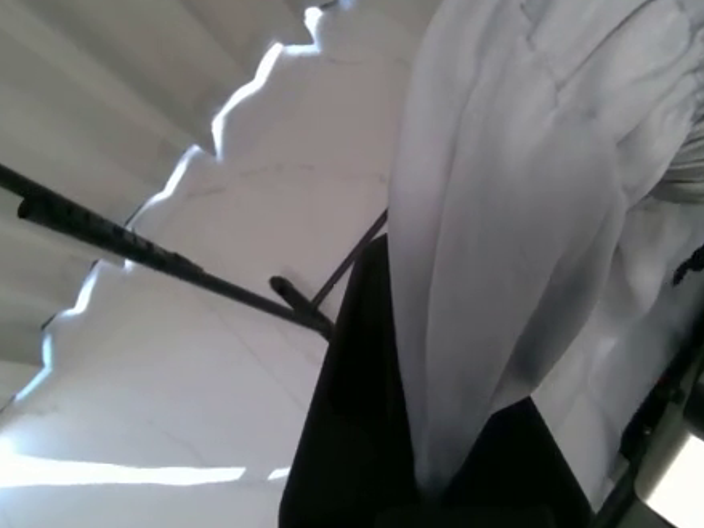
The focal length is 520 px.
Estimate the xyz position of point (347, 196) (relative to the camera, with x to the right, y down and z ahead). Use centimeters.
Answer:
(-1.2, -16.5, 128.0)

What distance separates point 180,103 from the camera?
137.7 cm

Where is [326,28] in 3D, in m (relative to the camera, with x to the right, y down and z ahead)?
(-0.072, -0.666, 1.466)

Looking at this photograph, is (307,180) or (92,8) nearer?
(92,8)

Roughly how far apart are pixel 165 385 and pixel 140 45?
2.729 ft

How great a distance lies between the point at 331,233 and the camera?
49.88 inches

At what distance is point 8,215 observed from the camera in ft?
3.93

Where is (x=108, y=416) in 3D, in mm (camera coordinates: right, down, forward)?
(-636, 398, 1349)

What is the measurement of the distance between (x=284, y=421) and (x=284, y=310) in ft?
1.05

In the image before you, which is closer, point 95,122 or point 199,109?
point 95,122

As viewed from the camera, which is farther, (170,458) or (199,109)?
(199,109)

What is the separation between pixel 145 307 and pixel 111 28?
27.37 inches

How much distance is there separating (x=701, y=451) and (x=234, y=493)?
1.07 metres

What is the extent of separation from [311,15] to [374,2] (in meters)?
0.18

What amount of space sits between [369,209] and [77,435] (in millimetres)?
973

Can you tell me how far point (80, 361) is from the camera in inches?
56.45

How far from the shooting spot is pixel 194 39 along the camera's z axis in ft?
4.30

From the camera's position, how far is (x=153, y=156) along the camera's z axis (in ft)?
4.67

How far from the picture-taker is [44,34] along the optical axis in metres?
1.06

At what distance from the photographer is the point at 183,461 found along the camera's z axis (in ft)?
4.04

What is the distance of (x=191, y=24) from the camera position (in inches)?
50.23
